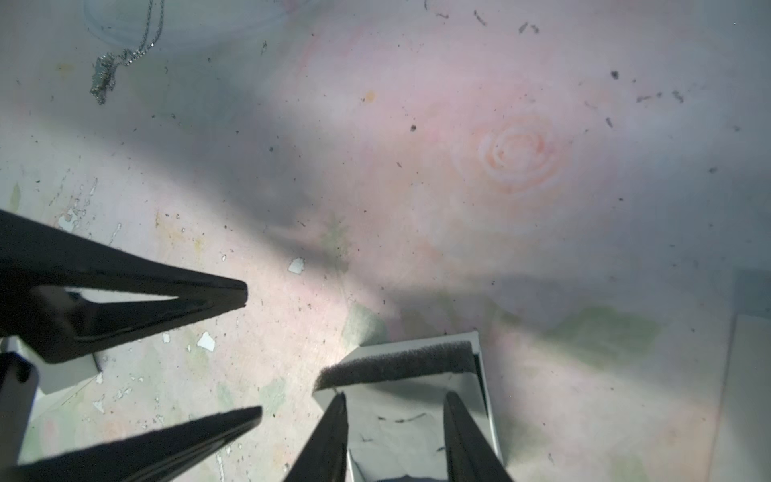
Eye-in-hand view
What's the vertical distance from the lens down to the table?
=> The camera is at 0.152 meters.
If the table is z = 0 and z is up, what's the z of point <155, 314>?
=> It's 0.072 meters up.
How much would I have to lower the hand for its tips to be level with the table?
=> The drop is 0.061 meters.
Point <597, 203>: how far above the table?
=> Its height is 0.000 meters.
